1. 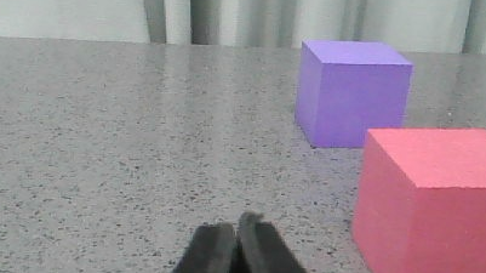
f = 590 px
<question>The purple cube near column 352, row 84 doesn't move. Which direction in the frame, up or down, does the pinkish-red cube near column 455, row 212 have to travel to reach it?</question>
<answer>Up</answer>
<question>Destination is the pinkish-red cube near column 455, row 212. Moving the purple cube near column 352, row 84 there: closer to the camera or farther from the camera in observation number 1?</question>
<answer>Closer</answer>
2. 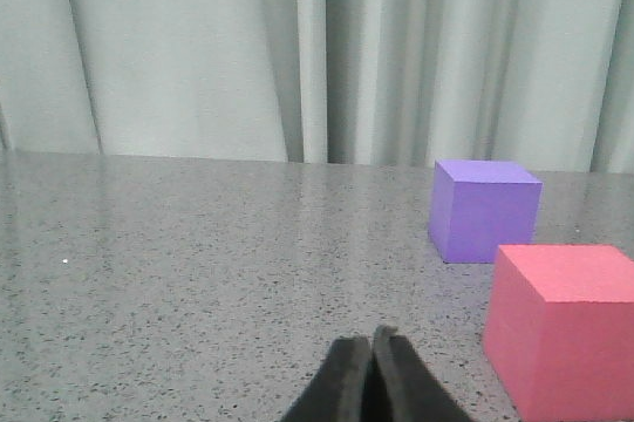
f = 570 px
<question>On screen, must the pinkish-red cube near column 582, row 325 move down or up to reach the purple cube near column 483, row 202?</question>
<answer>Up</answer>
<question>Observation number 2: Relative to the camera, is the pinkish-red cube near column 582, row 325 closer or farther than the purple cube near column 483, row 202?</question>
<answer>Closer</answer>
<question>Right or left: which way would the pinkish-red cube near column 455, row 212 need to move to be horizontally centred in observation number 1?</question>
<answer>Left</answer>
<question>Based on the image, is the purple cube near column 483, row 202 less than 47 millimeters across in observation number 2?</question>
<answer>No</answer>
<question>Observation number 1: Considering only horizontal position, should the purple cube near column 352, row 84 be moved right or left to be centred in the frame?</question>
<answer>Left</answer>
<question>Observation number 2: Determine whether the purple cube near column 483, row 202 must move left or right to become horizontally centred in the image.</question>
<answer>Left</answer>
